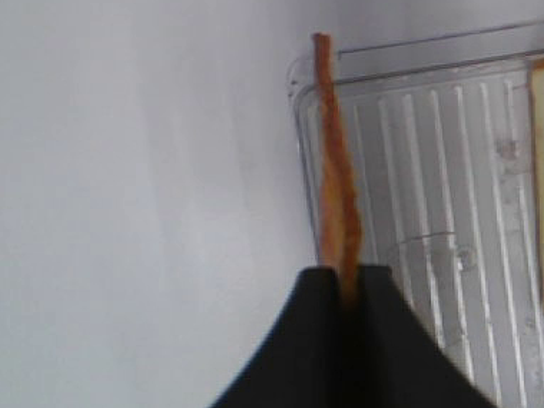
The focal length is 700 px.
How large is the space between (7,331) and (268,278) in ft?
0.368

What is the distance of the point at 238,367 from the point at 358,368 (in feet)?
0.757

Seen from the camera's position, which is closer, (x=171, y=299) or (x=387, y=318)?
(x=387, y=318)

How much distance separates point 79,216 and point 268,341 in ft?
0.772

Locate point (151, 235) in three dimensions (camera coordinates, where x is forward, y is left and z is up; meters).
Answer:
(0.316, 0.052, -0.013)

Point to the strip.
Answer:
[338, 156]

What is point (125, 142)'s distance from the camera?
1.016ft

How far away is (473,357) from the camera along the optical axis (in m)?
0.320

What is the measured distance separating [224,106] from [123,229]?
6.8cm

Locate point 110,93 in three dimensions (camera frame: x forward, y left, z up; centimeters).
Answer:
(30.7, 6.8, 4.7)

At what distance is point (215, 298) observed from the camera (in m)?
0.319

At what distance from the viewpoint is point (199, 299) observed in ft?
1.049

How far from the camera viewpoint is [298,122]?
30.6 centimetres

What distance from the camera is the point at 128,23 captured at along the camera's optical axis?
0.301m

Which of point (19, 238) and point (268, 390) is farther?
point (19, 238)

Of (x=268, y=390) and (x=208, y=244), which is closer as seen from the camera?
(x=268, y=390)

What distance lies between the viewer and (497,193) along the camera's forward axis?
30.9cm

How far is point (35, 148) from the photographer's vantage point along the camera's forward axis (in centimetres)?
31.1
